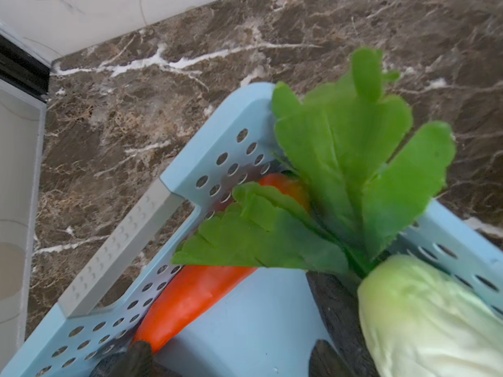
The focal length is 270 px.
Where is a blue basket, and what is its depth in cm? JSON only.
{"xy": [242, 350], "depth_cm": 18.2}
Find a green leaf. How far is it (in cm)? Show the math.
Position in the image: (399, 194)
Opposite edges: (364, 231), (452, 137)
Apparent size = sqrt((452 - 364)^2 + (231 - 137)^2) = 129 px
Actual size ≈ 4.2 cm
Distance from the camera = focal length * actual size / apparent size = 270 * 4.2 / 129 = 8.8 cm
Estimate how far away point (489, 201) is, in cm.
15.2
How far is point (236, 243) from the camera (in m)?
0.141
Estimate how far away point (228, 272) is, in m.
0.169
